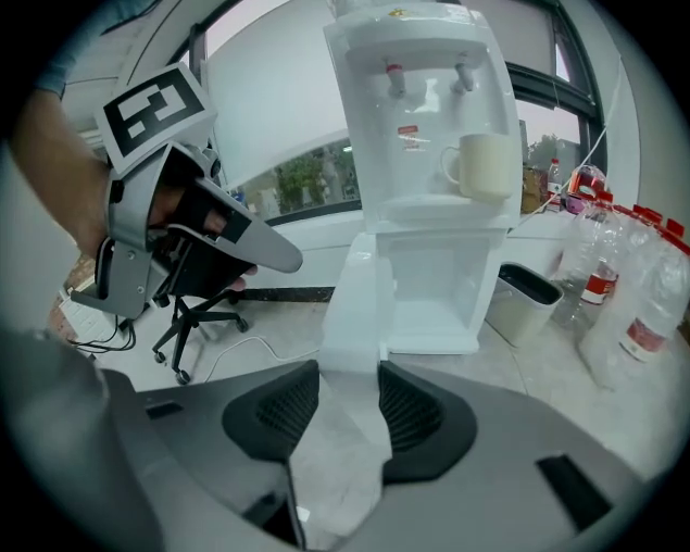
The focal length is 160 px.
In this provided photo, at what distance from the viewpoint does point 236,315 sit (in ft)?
2.496

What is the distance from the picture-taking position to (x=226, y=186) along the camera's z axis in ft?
3.300

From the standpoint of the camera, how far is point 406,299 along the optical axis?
0.573 m

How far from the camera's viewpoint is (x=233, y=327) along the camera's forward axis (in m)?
0.829

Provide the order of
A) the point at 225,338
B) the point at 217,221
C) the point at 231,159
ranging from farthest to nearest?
the point at 231,159 → the point at 225,338 → the point at 217,221

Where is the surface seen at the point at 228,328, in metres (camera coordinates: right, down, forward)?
(-0.687, 0.309, 0.827)

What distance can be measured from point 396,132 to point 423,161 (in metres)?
0.071

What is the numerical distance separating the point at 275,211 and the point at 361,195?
1.032 metres

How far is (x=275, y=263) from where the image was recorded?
0.424ft

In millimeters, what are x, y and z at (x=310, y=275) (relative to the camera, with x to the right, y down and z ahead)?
(-169, -3, 787)

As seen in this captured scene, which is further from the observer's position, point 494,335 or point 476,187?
point 494,335

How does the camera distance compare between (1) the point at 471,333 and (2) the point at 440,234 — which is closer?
(2) the point at 440,234

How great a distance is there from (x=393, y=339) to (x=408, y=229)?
0.358m

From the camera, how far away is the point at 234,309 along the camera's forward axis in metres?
1.000

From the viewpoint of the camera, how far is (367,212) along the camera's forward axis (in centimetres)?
29.1

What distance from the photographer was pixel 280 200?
1043 millimetres

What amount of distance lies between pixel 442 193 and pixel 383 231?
130mm
